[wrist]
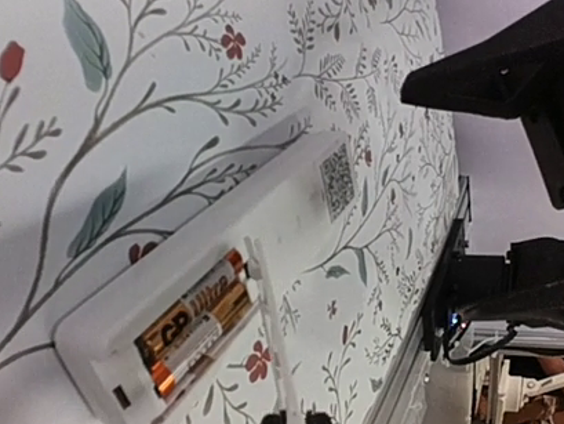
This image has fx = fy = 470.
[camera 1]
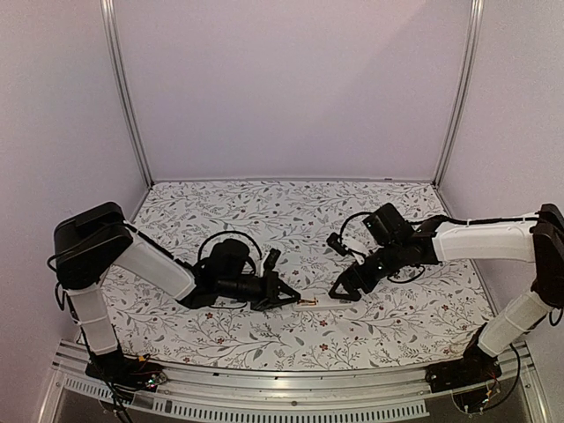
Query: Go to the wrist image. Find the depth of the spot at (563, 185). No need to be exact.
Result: approx. 180 millimeters
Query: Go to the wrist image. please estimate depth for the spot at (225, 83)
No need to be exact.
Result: approx. 162 millimeters
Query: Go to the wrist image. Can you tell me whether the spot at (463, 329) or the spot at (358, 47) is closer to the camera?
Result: the spot at (358, 47)
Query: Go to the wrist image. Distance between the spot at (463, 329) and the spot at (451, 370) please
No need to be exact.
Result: approx. 63 millimeters
